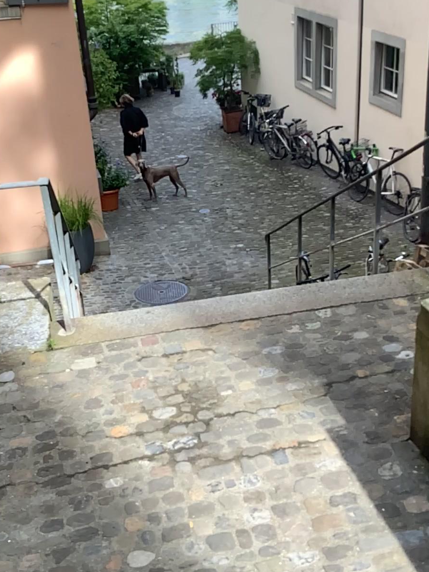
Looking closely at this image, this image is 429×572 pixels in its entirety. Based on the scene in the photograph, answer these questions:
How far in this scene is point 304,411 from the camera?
3.47 m

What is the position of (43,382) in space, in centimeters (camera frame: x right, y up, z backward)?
(-86, -48, -379)

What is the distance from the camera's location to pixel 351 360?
383 cm

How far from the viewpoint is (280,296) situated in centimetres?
446

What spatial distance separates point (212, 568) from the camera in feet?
8.79

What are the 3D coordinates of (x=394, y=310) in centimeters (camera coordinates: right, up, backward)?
(101, -14, -427)

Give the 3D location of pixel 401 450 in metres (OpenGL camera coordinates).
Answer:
(0.78, -0.69, -3.19)

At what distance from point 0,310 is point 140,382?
1193mm

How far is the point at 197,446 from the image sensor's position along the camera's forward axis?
3285 mm

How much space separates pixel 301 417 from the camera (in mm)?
3423

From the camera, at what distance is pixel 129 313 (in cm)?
437

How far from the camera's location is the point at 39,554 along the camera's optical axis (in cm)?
278

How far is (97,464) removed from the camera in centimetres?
321
